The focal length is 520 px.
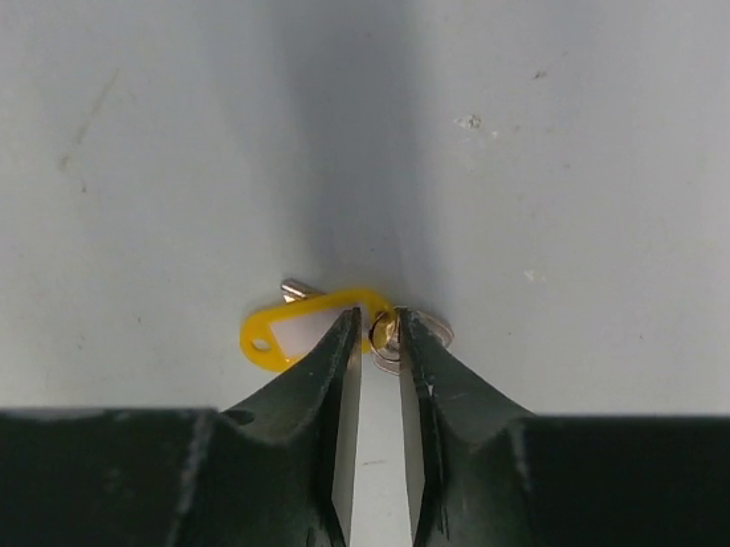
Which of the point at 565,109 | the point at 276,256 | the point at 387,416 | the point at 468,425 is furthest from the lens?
the point at 387,416

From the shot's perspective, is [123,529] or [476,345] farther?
[476,345]

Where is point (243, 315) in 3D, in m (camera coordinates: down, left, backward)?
(0.013, 0.038, -0.166)

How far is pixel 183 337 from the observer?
0.558ft

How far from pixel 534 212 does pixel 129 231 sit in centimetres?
11.9

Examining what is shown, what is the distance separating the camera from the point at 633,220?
0.147 m

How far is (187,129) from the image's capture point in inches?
5.57

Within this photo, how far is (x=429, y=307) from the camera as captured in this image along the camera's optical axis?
162 millimetres

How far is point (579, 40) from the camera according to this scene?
128 millimetres

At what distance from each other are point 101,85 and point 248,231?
0.177 feet

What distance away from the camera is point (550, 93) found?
0.437 ft

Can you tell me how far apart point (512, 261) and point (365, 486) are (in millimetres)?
103

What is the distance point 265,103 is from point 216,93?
1.3cm

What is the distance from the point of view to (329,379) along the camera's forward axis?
94 mm

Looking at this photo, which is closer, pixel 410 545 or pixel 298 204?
pixel 298 204

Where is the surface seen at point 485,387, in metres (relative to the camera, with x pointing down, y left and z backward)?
(0.020, -0.021, -0.091)

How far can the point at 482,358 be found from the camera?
0.555ft

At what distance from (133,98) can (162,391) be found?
0.096 metres

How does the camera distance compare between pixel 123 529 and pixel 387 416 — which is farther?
pixel 387 416

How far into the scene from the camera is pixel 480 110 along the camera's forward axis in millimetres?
136

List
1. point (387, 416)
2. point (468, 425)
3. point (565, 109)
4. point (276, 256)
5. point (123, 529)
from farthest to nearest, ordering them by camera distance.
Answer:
point (387, 416) → point (276, 256) → point (565, 109) → point (468, 425) → point (123, 529)

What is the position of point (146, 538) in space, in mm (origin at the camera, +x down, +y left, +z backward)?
(15, 13, -31)

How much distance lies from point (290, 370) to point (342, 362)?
0.010m
